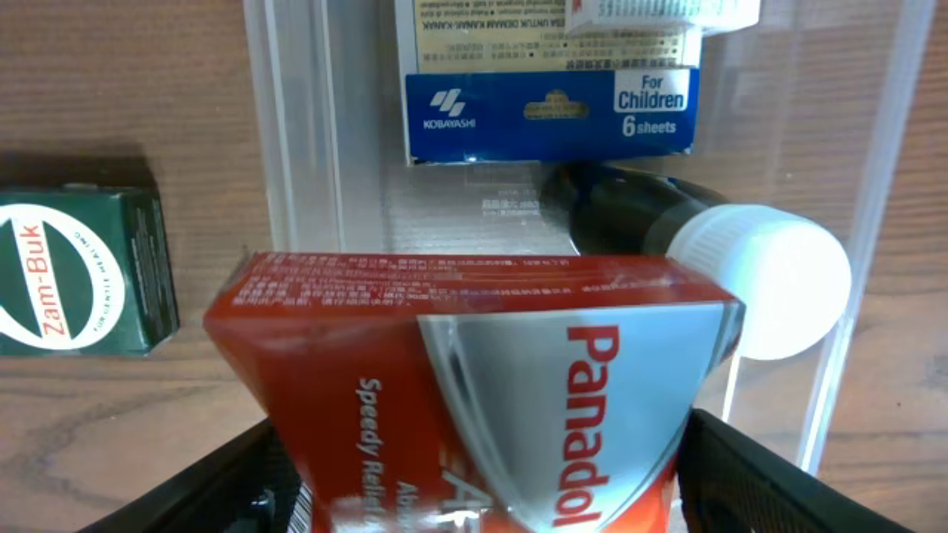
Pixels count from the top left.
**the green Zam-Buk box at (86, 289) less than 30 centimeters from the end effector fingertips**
Yes.

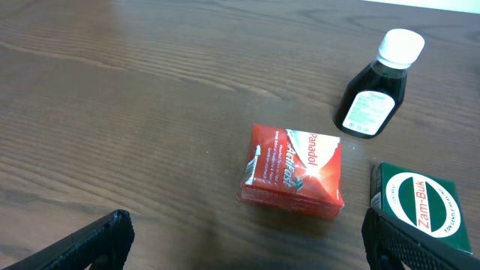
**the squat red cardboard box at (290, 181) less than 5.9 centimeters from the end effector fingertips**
No.

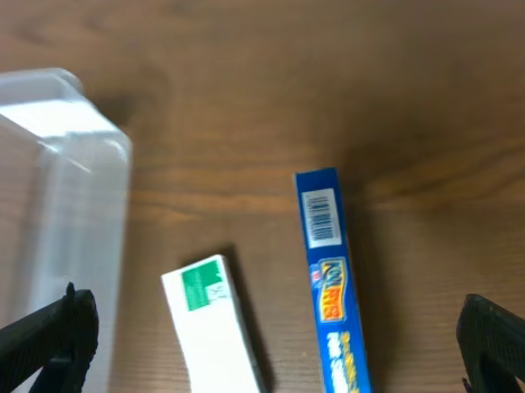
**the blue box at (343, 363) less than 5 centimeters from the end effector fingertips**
No.

